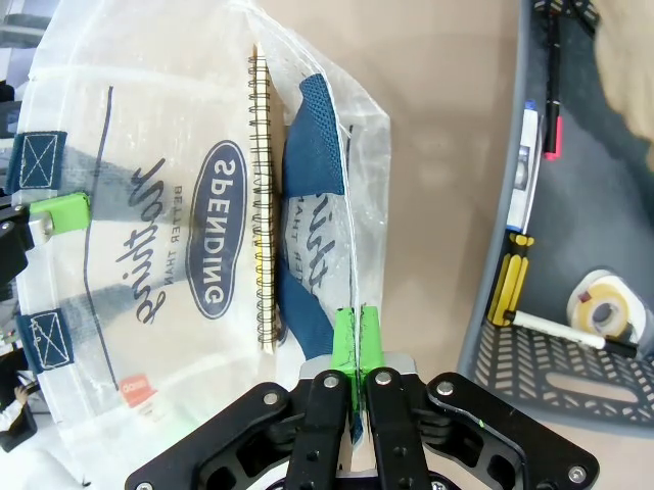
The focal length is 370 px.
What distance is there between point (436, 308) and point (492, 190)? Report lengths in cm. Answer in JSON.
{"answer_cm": 11.7}
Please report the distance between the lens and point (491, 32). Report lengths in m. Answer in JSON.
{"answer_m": 0.281}
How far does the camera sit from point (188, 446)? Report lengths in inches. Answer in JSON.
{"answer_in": 3.1}
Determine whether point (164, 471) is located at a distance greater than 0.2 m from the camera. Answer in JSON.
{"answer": false}
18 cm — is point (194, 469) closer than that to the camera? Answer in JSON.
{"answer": true}
